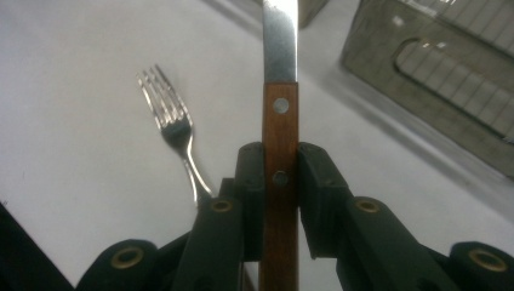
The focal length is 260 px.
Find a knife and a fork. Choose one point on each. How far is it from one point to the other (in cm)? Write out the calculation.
Knife: pixel (279, 262), depth ≈ 8.4 cm
Fork: pixel (169, 108), depth ≈ 20.1 cm
Offset across the image ≈ 9.9 cm
Depth offset = 20.1 − 8.4 = 11.7 cm
Total distance = √(offset across the image² + depth offset²) = √(9.9² + 11.7²) = 15.3 cm
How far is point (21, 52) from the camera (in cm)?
22.3
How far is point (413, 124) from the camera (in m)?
0.185
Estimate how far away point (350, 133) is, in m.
0.187
